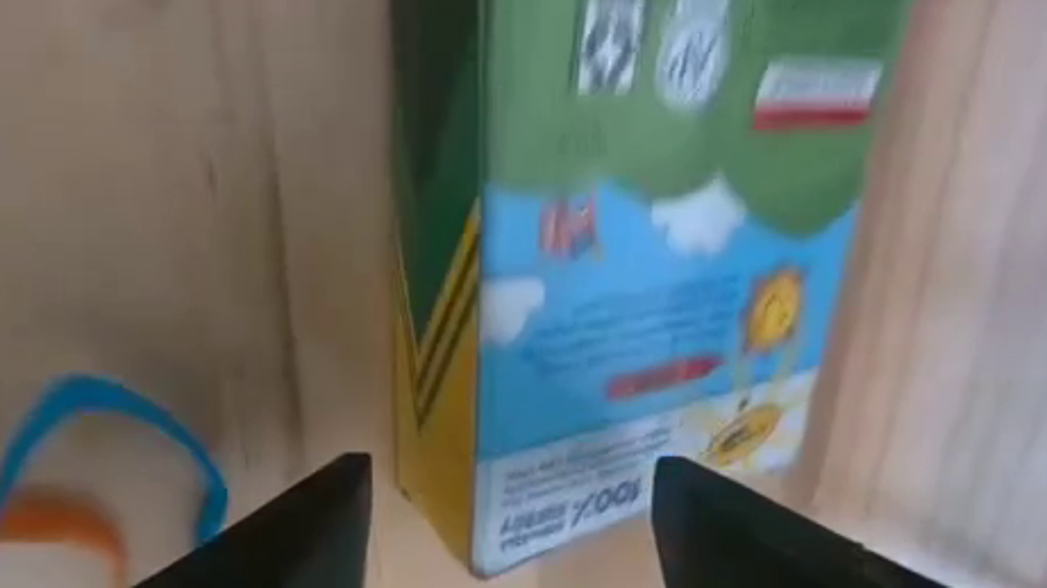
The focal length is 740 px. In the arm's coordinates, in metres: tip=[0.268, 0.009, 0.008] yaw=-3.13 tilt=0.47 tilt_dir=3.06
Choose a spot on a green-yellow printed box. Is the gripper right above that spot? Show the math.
Green-yellow printed box: at (648, 239)
Going straight down, the gripper lands at: (529, 479)
Error right in the image ≈ 0.016 m
Error up in the image ≈ 0.035 m
Image right, in the arm's axes = (cos(yaw), sin(yaw)) = (cos(-3.13), sin(-3.13)) = (-1.000, -0.012)
Image up, in the arm's axes = (-sin(yaw), cos(yaw)) = (0.012, -1.000)
Move = error right · image right + error up · image up = 0.016 · (-1.000, -0.012) + 0.035 · (0.012, -1.000) = (-0.016, -0.035) m
Goal = tip + move = (0.268, 0.009) + (-0.016, -0.035) = (0.252, -0.026) m
Length of the move = √((-0.016)² + (-0.035)²) = 0.038 m
Lined up (within 0.02 m)? 0.038 ≥ 0.02, so no
